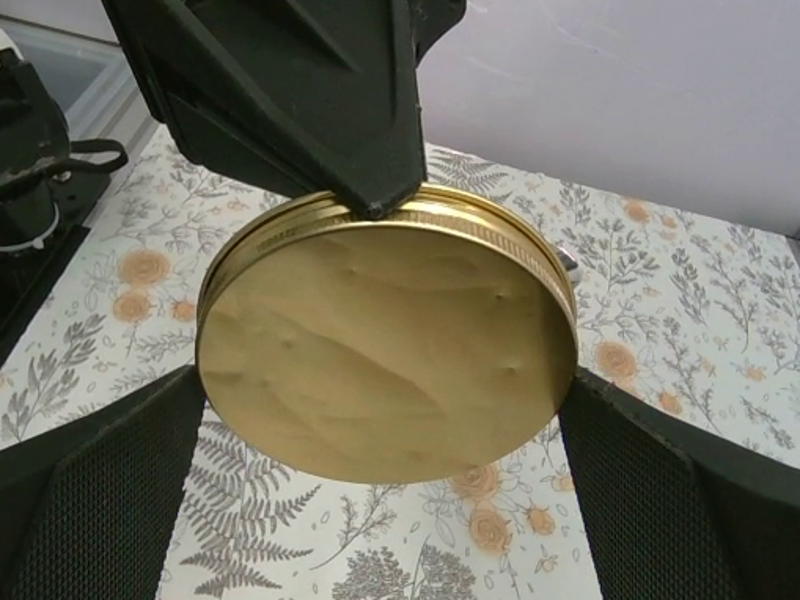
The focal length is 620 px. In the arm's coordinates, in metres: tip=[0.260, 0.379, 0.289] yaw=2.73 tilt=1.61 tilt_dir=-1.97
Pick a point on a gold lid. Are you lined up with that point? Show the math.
Gold lid: at (400, 347)
Where the gripper would land if lowered straight down: (378, 378)
Offset right in the picture ≈ -0.001 m
Offset up in the picture ≈ -0.008 m, after correcting for the viewing angle (in raw pixels, the point is above the landing spot)
Picture right, in the arm's axes = (cos(yaw), sin(yaw)) = (cos(2.73), sin(2.73)) = (-0.916, 0.400)
Picture up, in the arm's axes = (-sin(yaw), cos(yaw)) = (-0.400, -0.916)
Move = offset right * picture right + offset up * picture up = -0.001 * (-0.916, 0.400) + (-0.008) * (-0.400, -0.916) = (0.004, 0.007) m
New position = tip + move = (0.260, 0.379) + (0.004, 0.007) = (0.264, 0.386) m
Length of the move = sqrt(0.004^2 + 0.007^2) = 0.008 m
Lined up (within 0.02 m)? 0.008 < 0.02, so yes
